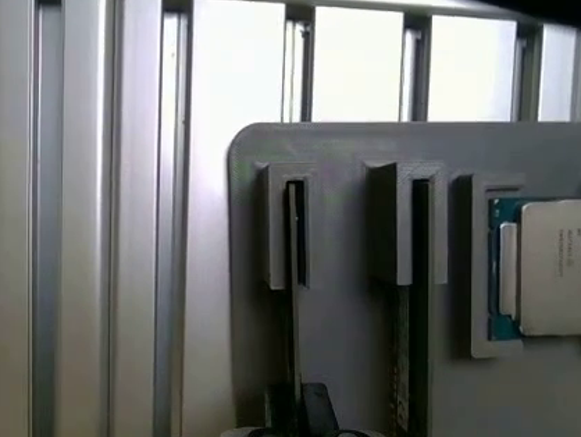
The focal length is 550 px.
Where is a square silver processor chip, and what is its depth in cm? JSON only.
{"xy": [577, 251], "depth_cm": 17.0}
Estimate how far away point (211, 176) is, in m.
0.18
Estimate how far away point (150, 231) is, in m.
0.18
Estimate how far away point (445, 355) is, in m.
0.18
